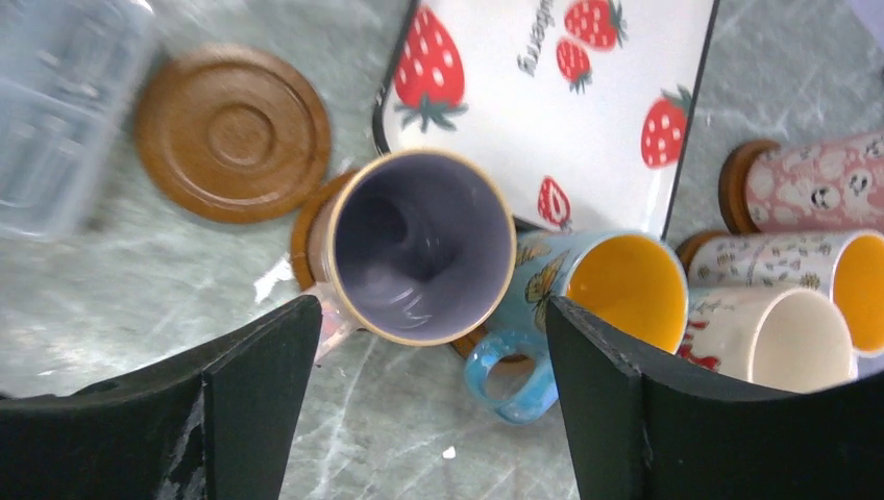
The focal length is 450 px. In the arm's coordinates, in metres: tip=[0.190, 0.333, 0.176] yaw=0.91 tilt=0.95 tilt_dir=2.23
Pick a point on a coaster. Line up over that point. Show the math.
Coaster: at (231, 125)
Spot straight below the gripper: (363, 283)
Gap right in the image ≈ -0.080 m
Gap up in the image ≈ 0.097 m
Image right, in the arm's axes = (cos(yaw), sin(yaw)) = (cos(0.91), sin(0.91)) = (0.614, 0.790)
Image up, in the arm's axes = (-sin(yaw), cos(yaw)) = (-0.790, 0.614)
Move = gap right · image right + gap up · image up = -0.080 · (0.614, 0.790) + 0.097 · (-0.790, 0.614) = (-0.126, -0.004) m
Target = tip + move = (0.190, 0.333) + (-0.126, -0.004) = (0.064, 0.329) m
Distance to move = √((-0.126)² + (-0.004)²) = 0.126 m
Lined up before moving (within 0.02 m)? 0.126 ≥ 0.02, so no
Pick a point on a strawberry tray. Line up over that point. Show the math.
Strawberry tray: at (541, 85)
Spot straight below the gripper: (363, 283)
Gap right in the image ≈ 0.143 m
Gap up in the image ≈ 0.155 m
Image right, in the arm's axes = (cos(yaw), sin(yaw)) = (cos(0.91), sin(0.91)) = (0.614, 0.790)
Image up, in the arm's axes = (-sin(yaw), cos(yaw)) = (-0.790, 0.614)
Move = gap right · image right + gap up · image up = 0.143 · (0.614, 0.790) + 0.155 · (-0.790, 0.614) = (-0.035, 0.208) m
Target = tip + move = (0.190, 0.333) + (-0.035, 0.208) = (0.155, 0.541) m
Distance to move = √((-0.035)² + 0.208²) = 0.211 m
Lined up before moving (within 0.02 m)? 0.211 ≥ 0.02, so no
